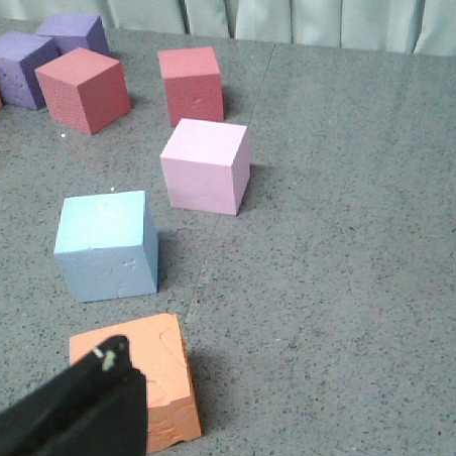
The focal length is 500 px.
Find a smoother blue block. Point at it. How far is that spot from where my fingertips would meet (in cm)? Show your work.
Where the fingertips would meet: at (306, 366), depth ~ 11.7 cm
Smoother blue block: at (108, 245), depth ~ 35.4 cm
Ahead = object depth - fingertip depth = 35.4 - 11.7 = 23.7 cm
Right of the fingertips ~ -13.4 cm
Down from the fingertips ~ -2.1 cm
Distance = sqrt(ahead**2 + right**2 + down**2) = sqrt(23.7**2 + (-13.4)**2 + (-2.1)**2) = 27.3 cm
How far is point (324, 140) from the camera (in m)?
0.544
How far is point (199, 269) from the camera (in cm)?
41.5
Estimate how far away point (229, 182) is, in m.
0.429
